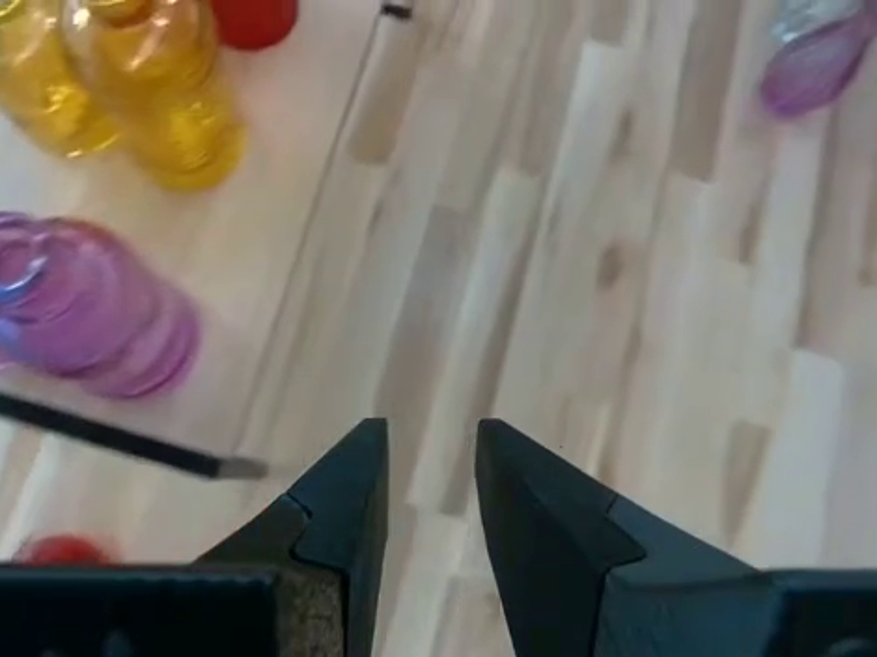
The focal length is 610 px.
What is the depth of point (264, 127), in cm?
33.6
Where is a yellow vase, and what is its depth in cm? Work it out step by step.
Position in the image: (142, 43)
Edges: (102, 103), (216, 71)
Size in pixels = √((216 - 102)² + (103 - 71)²) = 118 px
Actual size ≈ 4.9 cm
Distance from the camera = focal length × actual size / size in pixels = 610 × 4.9 / 118 = 25.3 cm
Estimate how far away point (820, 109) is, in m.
0.527
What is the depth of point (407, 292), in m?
0.474
